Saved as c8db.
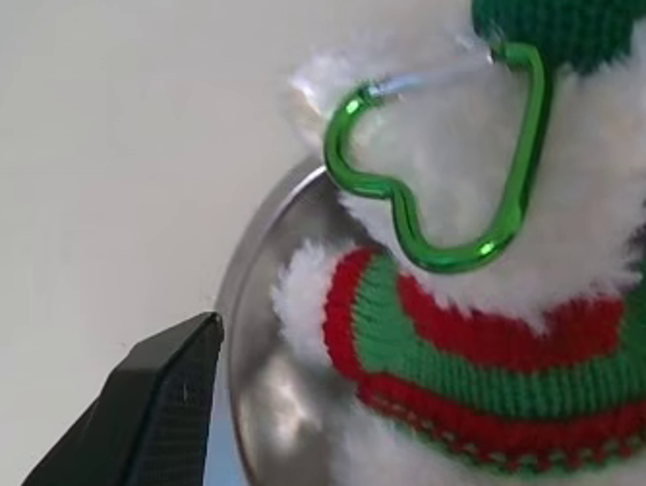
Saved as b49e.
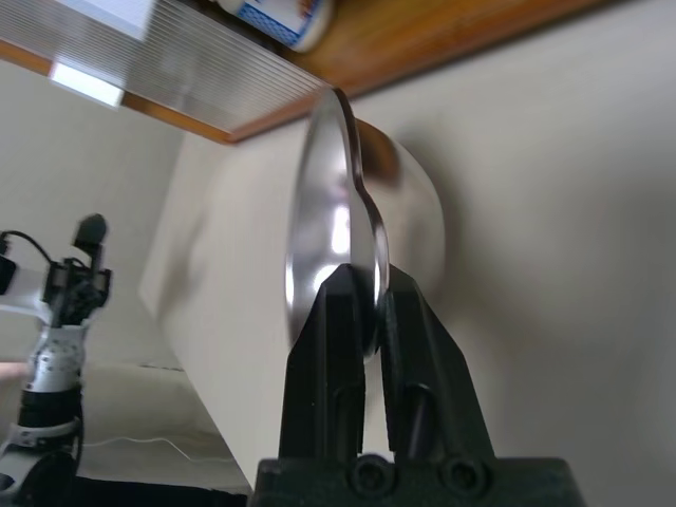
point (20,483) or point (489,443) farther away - Point (20,483)
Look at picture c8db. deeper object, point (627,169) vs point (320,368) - Point (320,368)
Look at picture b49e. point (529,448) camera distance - 14.6 centimetres
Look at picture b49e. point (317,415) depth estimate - 6.6 centimetres
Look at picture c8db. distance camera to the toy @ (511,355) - 15.3 centimetres
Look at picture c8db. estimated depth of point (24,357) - 26.0 centimetres
